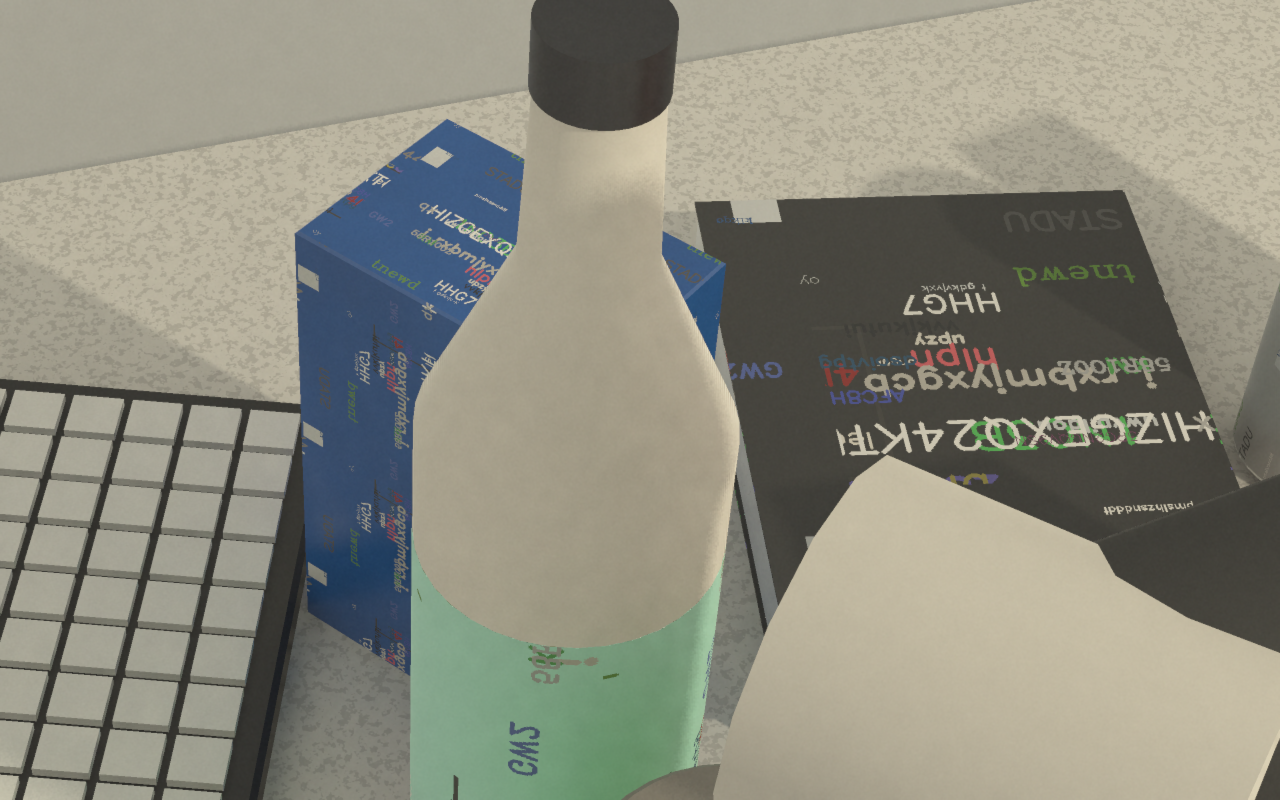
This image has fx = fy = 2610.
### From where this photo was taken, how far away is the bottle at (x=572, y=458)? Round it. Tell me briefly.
It's about 0.57 meters away.

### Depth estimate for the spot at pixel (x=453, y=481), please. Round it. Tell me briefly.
Roughly 0.58 meters from the viewpoint.

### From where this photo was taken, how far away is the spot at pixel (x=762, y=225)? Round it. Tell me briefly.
Approximately 0.91 meters.

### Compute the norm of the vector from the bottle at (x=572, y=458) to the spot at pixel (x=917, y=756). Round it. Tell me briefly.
approx 0.26 meters

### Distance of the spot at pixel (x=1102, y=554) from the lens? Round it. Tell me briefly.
0.34 meters.

